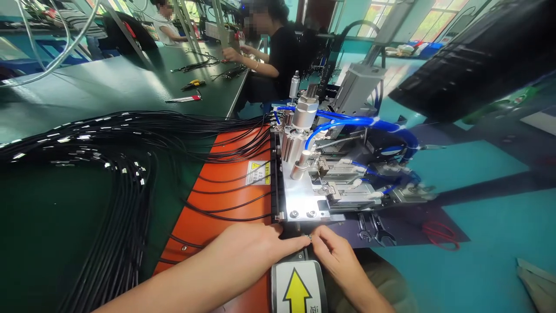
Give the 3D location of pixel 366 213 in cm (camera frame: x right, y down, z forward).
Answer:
(23.5, 20.1, 37.4)

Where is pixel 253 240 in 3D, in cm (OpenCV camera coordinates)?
(-3.1, 12.3, 15.5)

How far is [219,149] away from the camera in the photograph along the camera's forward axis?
0.36m

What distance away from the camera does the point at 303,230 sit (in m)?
0.21

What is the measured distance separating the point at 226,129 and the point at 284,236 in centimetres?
38.5

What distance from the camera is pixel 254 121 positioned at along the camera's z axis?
1.491 ft

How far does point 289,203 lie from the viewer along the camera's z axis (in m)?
0.18

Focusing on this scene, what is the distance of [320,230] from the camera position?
0.22m

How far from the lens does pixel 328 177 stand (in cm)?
30.5

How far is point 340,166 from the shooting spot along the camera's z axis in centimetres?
30.0

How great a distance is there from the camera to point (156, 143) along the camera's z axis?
0.35 meters

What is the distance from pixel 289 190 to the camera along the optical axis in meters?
0.20

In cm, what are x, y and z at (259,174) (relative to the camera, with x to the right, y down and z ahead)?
(-4.5, 4.8, 30.3)

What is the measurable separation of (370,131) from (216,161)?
12.78 inches

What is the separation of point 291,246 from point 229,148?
297mm
